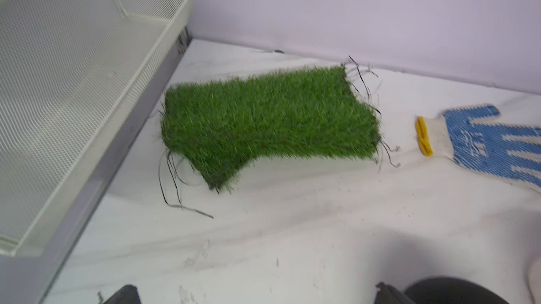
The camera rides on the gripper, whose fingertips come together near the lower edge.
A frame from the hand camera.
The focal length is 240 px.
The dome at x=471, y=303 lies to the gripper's right.
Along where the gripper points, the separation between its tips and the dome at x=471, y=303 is 7 cm.
